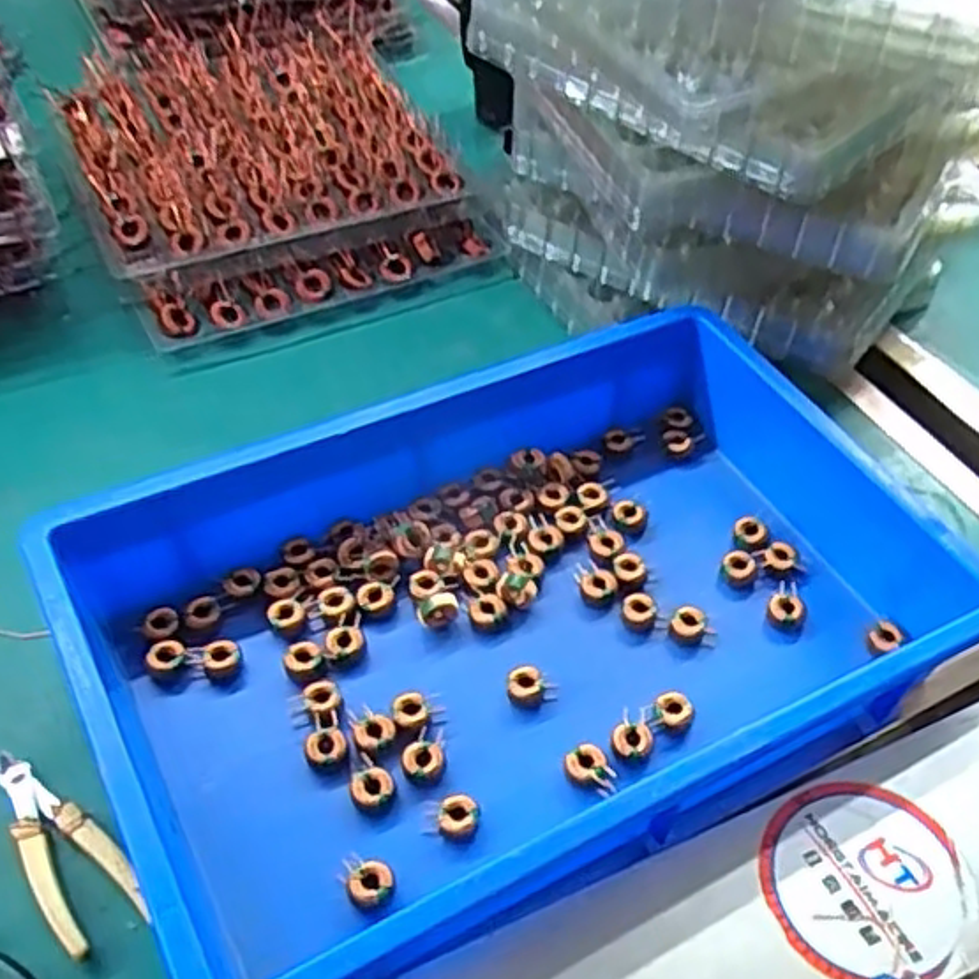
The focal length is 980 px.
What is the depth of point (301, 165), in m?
0.782
